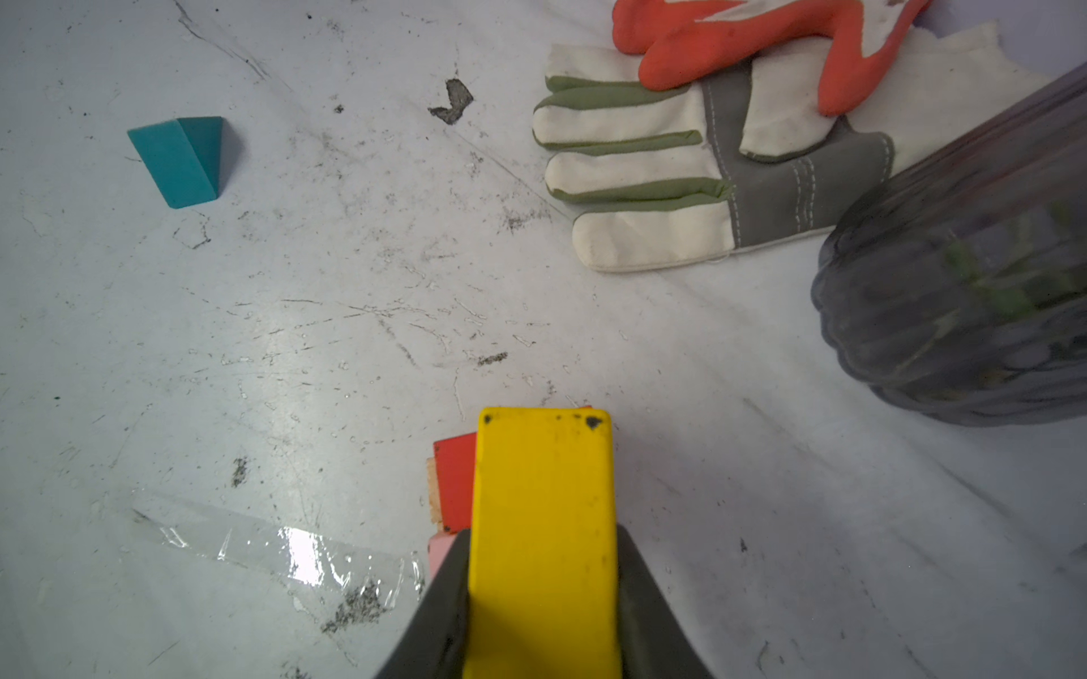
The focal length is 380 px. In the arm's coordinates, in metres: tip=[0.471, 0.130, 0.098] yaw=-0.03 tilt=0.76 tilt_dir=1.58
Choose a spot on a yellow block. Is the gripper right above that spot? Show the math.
Yellow block: at (545, 564)
Where the gripper would land: (532, 546)
Offset right in the picture ≈ 0.003 m
Offset up in the picture ≈ 0.001 m
Picture right, in the arm's axes = (cos(yaw), sin(yaw)) = (cos(-0.03), sin(-0.03)) = (1.000, -0.030)
Picture up, in the arm's axes = (-sin(yaw), cos(yaw)) = (0.030, 1.000)
Move = offset right × picture right + offset up × picture up = 0.003 × (1.000, -0.030) + 0.001 × (0.030, 1.000) = (0.003, 0.001) m
Target = tip + move = (0.471, 0.130) + (0.003, 0.001) = (0.474, 0.131) m
Length of the move = √(0.003² + 0.001²) = 0.003 m
Lined up (within 0.02 m)? 0.003 < 0.02, so yes
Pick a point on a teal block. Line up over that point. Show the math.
Teal block: at (179, 145)
Where the gripper would land: (532, 546)
Offset right in the picture ≈ -0.199 m
Offset up in the picture ≈ 0.176 m
Picture right, in the arm's axes = (cos(yaw), sin(yaw)) = (cos(-0.03), sin(-0.03)) = (1.000, -0.030)
Picture up, in the arm's axes = (-sin(yaw), cos(yaw)) = (0.030, 1.000)
Move = offset right × picture right + offset up × picture up = -0.199 × (1.000, -0.030) + 0.176 × (0.030, 1.000) = (-0.194, 0.182) m
Target = tip + move = (0.471, 0.130) + (-0.194, 0.182) = (0.277, 0.312) m
Length of the move = √((-0.194)² + 0.182²) = 0.266 m
Lined up to begin with (within 0.02 m)? 0.266 ≥ 0.02, so no
